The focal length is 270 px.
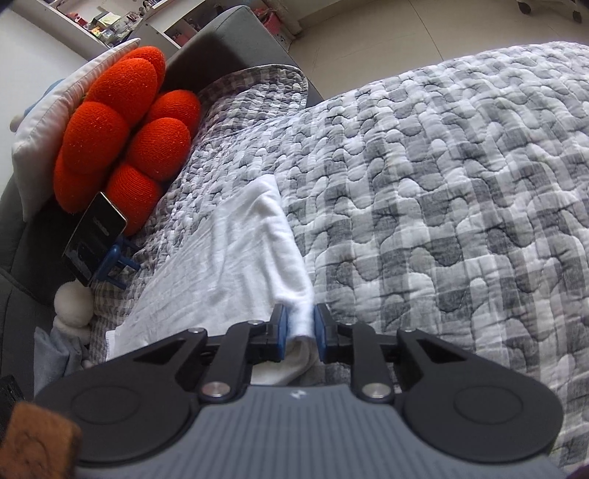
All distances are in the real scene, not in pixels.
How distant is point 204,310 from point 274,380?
0.336 ft

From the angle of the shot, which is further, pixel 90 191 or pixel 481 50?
pixel 481 50

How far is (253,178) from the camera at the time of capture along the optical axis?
268 mm

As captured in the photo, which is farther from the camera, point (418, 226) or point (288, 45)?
point (288, 45)

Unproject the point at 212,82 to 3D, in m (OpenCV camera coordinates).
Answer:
(-0.179, -0.346, 0.494)

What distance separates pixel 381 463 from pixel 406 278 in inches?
4.86

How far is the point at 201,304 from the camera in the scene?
220mm

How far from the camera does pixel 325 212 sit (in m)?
0.199

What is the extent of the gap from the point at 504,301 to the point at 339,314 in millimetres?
98

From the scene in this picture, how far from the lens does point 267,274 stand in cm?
19.3

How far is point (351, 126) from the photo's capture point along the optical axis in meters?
0.223

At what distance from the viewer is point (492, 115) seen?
0.143 m

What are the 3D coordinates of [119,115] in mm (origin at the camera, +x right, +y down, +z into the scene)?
(-294, -215, 350)

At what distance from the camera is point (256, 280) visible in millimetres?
199

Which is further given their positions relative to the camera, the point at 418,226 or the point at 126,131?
the point at 126,131

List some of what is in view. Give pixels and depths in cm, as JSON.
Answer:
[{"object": "white plush toy", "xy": [72, 299], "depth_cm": 44.8}, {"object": "garment", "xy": [239, 251], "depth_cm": 22.1}]

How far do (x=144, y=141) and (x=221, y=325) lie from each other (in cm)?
36.6

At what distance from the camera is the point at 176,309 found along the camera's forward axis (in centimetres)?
24.1
